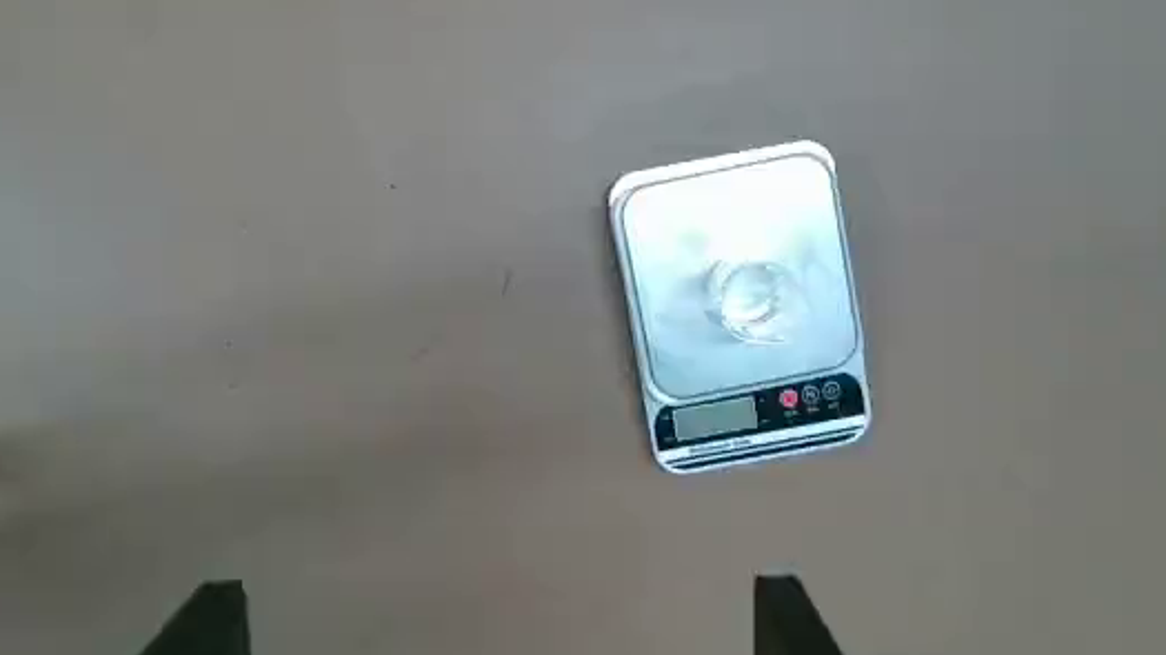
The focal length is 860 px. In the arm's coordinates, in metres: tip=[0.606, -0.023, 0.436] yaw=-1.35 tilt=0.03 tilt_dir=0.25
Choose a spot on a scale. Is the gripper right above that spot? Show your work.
Scale: pixel (734, 254)
Where the gripper would land: (546, 306)
Offset right in the picture: about 0.120 m
Offset up in the picture: about 0.037 m
Picture right, in the arm's axes = (cos(yaw), sin(yaw)) = (cos(-1.35), sin(-1.35)) = (0.219, -0.976)
Picture up, in the arm's axes = (-sin(yaw), cos(yaw)) = (0.976, 0.219)
Move = offset right * picture right + offset up * picture up = 0.120 * (0.219, -0.976) + 0.037 * (0.976, 0.219) = (0.062, -0.109) m
Target = tip + move = (0.606, -0.023) + (0.062, -0.109) = (0.668, -0.132) m
Distance to move = sqrt(0.062^2 + (-0.109)^2) = 0.125 m
Lined up (within 0.02 m)? 0.125 >= 0.02, so no
